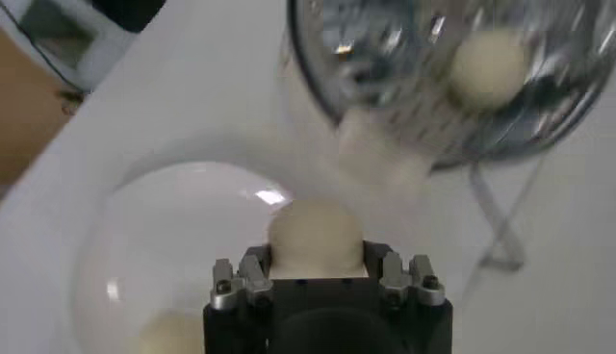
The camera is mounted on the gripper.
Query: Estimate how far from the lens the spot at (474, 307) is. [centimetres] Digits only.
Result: 49.1
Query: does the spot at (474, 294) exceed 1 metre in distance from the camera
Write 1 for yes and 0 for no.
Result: 0
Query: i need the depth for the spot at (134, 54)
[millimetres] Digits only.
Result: 404
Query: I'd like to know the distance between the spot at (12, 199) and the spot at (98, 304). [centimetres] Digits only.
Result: 16.1
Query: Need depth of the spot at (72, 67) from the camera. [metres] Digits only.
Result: 0.872
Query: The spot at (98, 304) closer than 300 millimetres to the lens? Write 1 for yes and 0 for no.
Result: 0
